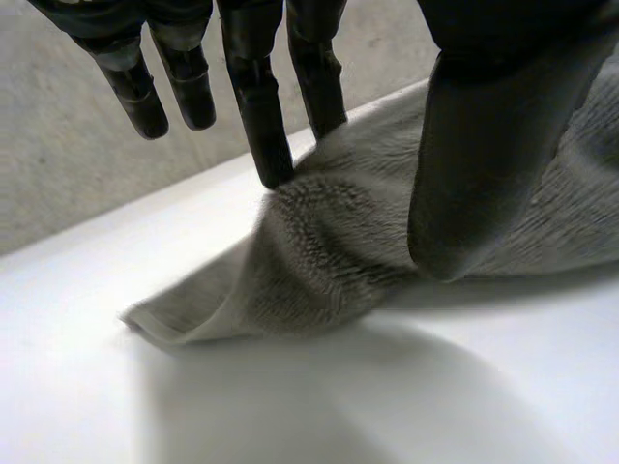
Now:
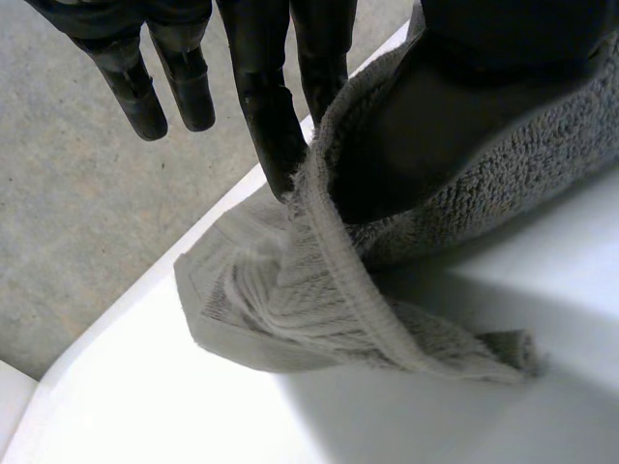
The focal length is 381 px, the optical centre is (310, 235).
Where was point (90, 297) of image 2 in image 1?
out of view
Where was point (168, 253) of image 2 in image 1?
[8, 257]
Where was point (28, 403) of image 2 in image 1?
out of view
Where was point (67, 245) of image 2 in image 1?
out of view
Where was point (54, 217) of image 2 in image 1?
out of view
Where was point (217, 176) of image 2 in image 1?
[103, 191]
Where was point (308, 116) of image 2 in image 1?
[224, 163]
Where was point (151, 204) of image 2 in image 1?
[10, 197]
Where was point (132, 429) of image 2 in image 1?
out of view
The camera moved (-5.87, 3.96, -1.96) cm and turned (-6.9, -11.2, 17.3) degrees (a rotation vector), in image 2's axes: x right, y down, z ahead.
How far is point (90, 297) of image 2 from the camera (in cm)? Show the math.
Same point in image 1: out of view, so can't triangulate
Depth ~ 58.4 cm
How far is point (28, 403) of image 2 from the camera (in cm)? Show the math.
Same point in image 1: out of view, so can't triangulate
Depth ~ 50.0 cm
